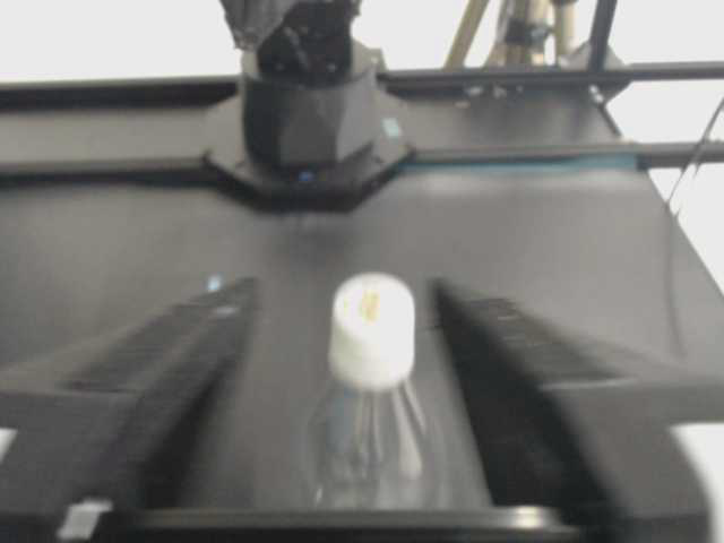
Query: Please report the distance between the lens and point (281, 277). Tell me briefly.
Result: Close to 54.1 cm.
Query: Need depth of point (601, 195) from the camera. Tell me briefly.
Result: Its depth is about 62.0 cm.
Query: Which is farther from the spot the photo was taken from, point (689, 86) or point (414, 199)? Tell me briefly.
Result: Point (689, 86) lies farther out.
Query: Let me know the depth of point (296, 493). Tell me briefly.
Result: Depth: 39.6 cm.
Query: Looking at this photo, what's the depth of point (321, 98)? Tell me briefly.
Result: That's 57.8 cm.
